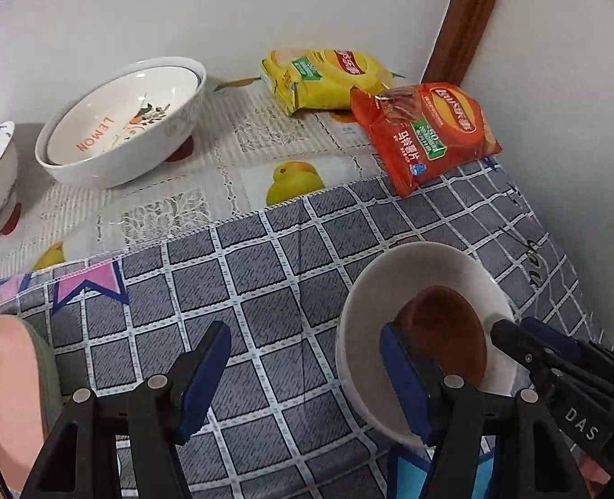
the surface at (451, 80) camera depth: 0.424m
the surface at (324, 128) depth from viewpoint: 0.295m
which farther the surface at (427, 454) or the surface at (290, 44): the surface at (290, 44)
